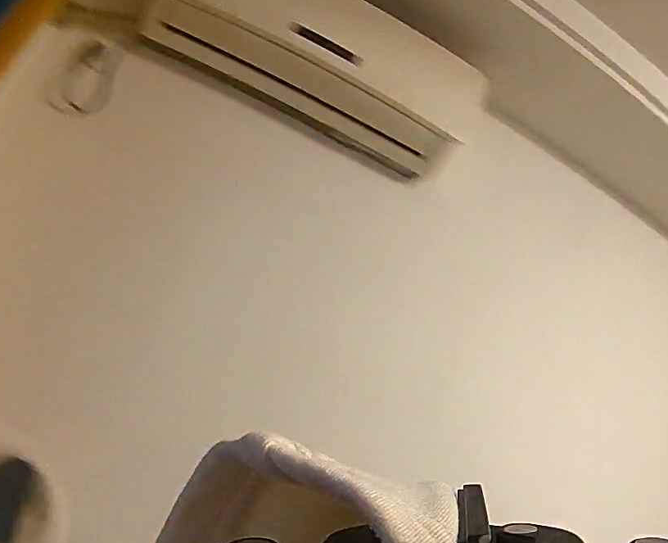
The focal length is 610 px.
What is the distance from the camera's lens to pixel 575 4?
50.72 inches

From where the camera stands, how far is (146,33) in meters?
1.220

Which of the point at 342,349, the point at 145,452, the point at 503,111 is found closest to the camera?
the point at 145,452

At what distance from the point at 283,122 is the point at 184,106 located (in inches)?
8.91

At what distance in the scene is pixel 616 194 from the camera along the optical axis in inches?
64.83

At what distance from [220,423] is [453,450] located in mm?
533

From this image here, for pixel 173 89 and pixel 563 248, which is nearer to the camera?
pixel 173 89

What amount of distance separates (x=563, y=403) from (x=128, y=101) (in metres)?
1.276

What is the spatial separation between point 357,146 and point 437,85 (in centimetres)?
22.4

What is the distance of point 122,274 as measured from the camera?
1.141 m

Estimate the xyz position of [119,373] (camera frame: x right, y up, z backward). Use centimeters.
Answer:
(-41.3, -18.1, -109.9)

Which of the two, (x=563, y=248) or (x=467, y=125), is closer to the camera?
(x=467, y=125)

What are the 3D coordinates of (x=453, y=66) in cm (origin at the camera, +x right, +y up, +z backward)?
(26.0, 47.9, -133.6)

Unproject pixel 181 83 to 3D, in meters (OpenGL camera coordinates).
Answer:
(-0.346, 0.416, -1.272)

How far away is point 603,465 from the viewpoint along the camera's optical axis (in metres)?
1.467

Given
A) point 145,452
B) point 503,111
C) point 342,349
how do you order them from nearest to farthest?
point 145,452 → point 342,349 → point 503,111

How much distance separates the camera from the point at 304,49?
47.39 inches

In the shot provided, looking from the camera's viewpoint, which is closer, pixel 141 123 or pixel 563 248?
pixel 141 123

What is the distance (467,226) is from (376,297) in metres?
0.313

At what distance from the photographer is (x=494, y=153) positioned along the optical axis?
1548 mm

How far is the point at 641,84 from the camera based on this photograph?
51.58 inches

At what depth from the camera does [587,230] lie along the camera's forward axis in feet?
5.318

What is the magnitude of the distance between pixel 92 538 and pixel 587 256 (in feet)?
4.668
